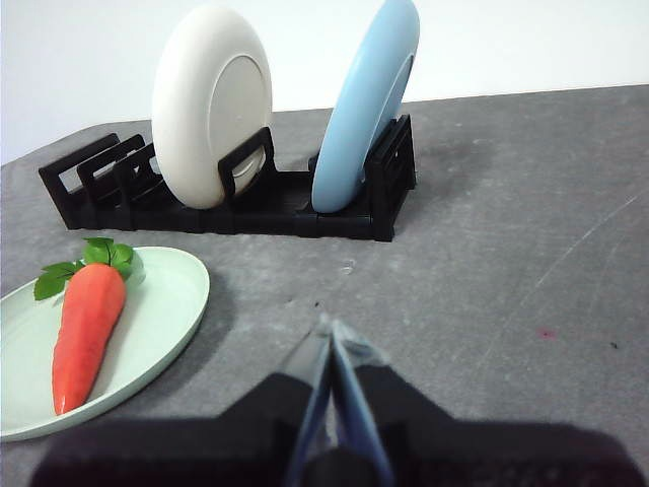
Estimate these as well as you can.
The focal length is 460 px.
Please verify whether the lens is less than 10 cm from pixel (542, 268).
nope

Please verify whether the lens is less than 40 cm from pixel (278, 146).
nope

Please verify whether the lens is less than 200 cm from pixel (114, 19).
yep

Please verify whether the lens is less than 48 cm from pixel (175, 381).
yep

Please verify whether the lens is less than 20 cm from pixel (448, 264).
nope

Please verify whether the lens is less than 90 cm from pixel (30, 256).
yep

